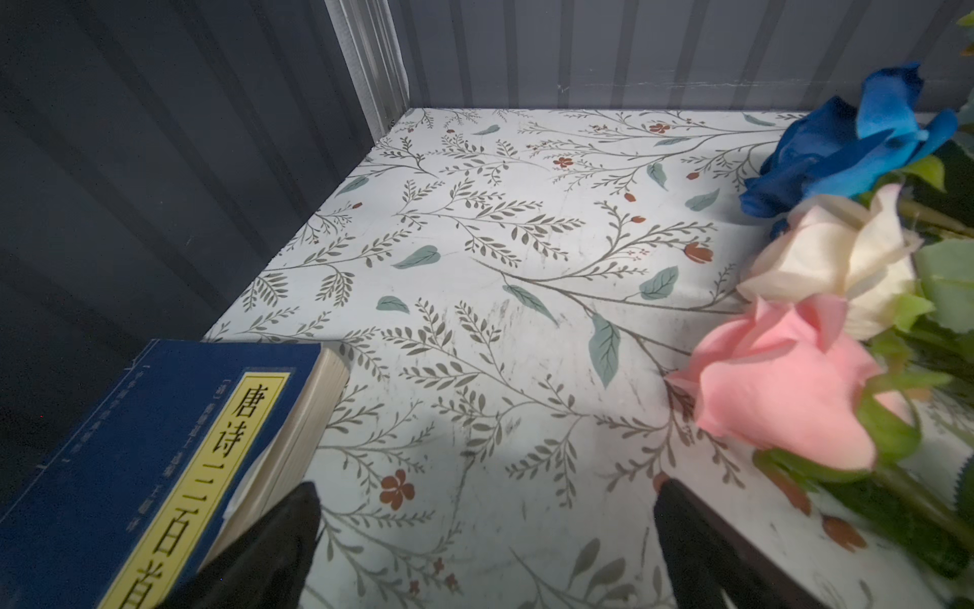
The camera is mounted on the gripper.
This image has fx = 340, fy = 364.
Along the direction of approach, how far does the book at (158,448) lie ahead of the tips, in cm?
roughly 5.0cm

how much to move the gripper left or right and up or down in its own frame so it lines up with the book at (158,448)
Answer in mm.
left: 147mm / down: 34mm

